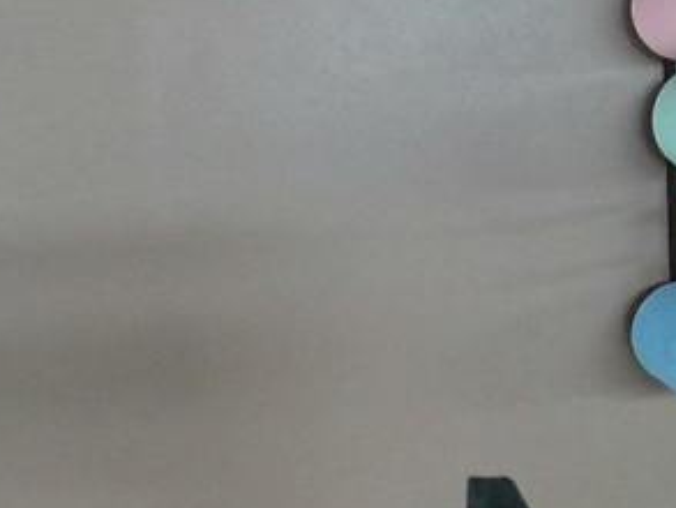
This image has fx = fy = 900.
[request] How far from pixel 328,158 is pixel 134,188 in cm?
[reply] Roughly 14.6 centimetres.
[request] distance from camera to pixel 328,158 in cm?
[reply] Roughly 65.8 centimetres.
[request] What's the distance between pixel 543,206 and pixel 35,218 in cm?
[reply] Roughly 37.8 centimetres.
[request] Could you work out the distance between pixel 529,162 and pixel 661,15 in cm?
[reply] Roughly 13.5 centimetres.
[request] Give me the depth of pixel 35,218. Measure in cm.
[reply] Roughly 65.6 centimetres.
